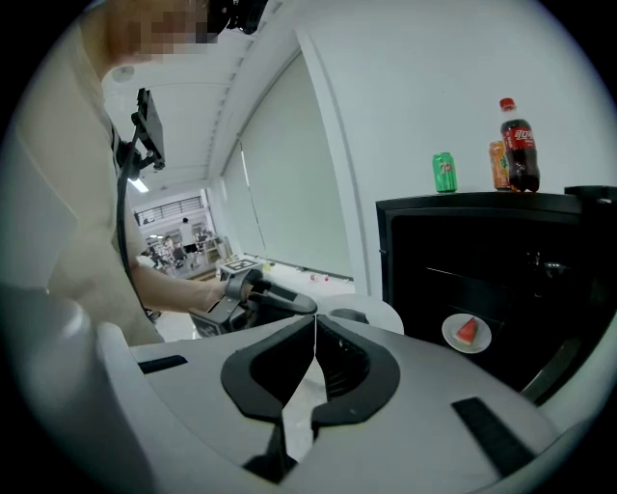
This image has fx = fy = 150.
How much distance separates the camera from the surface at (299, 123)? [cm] About 102.7 cm.
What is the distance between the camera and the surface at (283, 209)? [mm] That's 1554 mm.
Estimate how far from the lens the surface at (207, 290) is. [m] I'd say 0.211 m.
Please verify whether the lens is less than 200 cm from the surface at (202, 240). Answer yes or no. No
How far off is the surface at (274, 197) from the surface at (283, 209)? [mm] It comes to 224 mm.
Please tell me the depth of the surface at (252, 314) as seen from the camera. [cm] It's roughly 20.7 cm from the lens.
